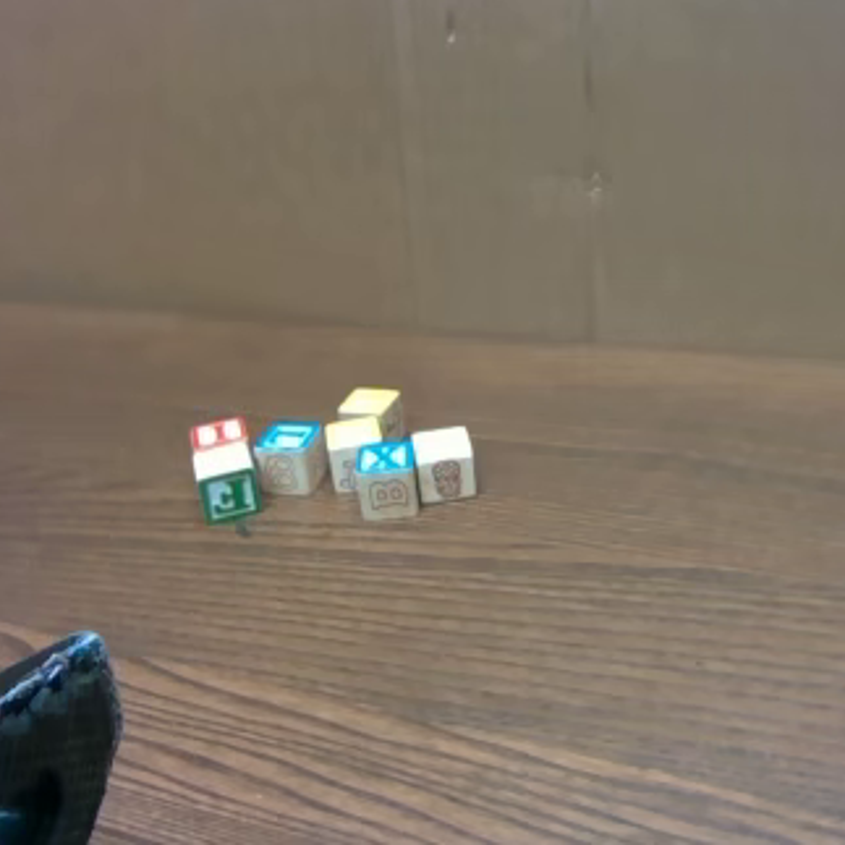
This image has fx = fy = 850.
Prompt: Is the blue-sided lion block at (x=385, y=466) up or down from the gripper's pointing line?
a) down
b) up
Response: a

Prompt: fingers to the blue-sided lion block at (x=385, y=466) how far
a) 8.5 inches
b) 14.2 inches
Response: b

